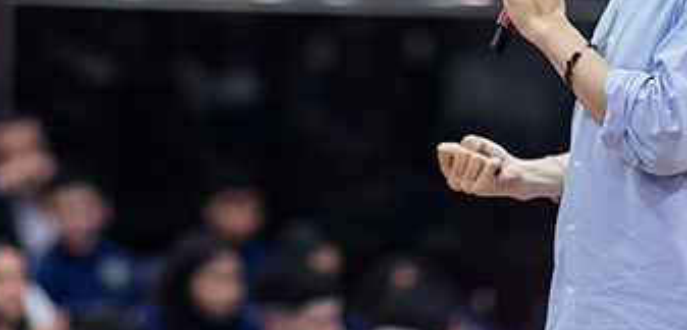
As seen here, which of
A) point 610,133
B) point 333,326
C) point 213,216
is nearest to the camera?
point 610,133

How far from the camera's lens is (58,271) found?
15.1 m

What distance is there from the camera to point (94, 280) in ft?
49.6

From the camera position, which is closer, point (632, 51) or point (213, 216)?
point (632, 51)

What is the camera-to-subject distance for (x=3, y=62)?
58.3 feet

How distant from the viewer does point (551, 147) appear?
46.7 feet

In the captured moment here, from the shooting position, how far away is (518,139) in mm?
14464

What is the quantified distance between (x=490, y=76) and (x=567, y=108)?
90 centimetres

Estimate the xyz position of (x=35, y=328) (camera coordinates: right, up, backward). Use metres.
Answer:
(-0.82, -0.44, -13.05)

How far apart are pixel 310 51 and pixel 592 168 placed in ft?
36.6

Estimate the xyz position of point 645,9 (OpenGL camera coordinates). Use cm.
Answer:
(30, 16, -493)

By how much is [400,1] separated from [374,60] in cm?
32

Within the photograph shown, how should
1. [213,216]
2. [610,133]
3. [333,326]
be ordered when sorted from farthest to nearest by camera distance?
1. [213,216]
2. [333,326]
3. [610,133]

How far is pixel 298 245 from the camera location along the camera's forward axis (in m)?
13.8

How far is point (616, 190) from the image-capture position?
4849 mm

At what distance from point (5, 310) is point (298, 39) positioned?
4.04 m

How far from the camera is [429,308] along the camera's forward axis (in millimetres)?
12389

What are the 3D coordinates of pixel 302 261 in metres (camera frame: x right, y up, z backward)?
(-0.11, -0.26, -13.03)

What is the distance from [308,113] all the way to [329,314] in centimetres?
346

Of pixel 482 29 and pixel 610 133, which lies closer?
pixel 610 133

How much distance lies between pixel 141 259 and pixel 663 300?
11.8 metres

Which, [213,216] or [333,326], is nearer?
[333,326]

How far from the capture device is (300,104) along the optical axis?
16238 millimetres
